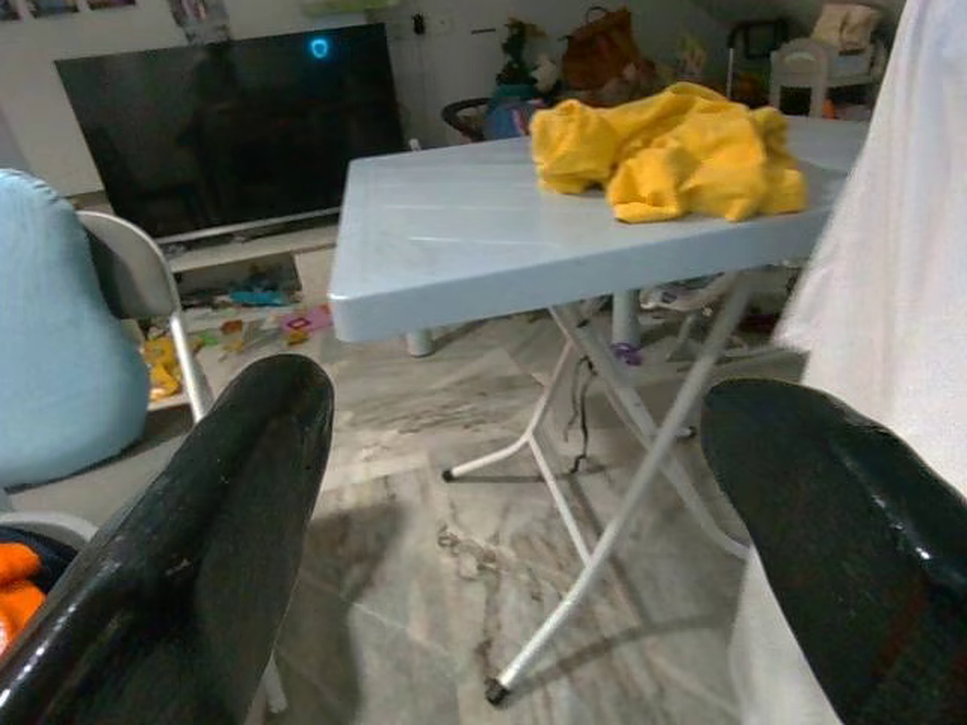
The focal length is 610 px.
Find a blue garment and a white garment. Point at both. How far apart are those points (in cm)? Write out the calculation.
Blue garment: pixel (71, 366), depth ≈ 86.5 cm
White garment: pixel (878, 308), depth ≈ 37.3 cm
Offset across the image ≈ 83.4 cm
Depth offset = 86.5 - 37.3 = 49.2 cm
Distance = sqrt(offset across the image^2 + depth offset^2) = sqrt(83.4^2 + 49.2^2) = 96.8 cm
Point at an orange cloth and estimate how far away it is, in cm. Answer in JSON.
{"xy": [21, 597], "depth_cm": 41.1}
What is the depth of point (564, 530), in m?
1.21
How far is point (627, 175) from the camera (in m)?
0.62
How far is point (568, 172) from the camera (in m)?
0.71
